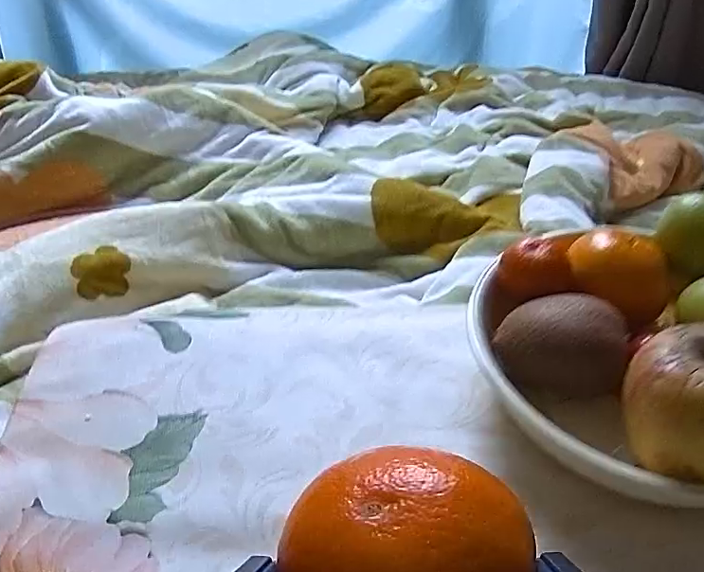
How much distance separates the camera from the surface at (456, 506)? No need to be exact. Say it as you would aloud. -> Thirteen centimetres.
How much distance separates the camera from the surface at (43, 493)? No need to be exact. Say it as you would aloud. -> Twenty-eight centimetres.
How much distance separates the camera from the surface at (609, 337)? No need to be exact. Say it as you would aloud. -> Thirty centimetres.
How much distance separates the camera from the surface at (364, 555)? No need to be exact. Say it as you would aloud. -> Twelve centimetres.
